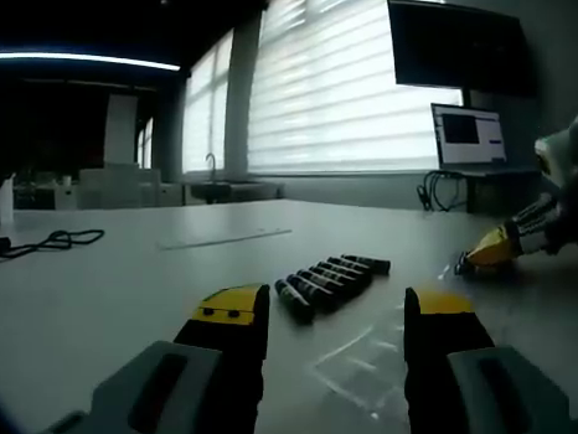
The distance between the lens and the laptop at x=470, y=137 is 780 millimeters.
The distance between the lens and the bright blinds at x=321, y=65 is 1643 millimeters.
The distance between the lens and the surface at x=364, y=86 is 1409 millimeters.
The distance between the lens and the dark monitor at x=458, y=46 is 718 millimeters.
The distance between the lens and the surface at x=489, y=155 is 771 millimeters.
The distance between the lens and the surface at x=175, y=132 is 4161 millimeters.
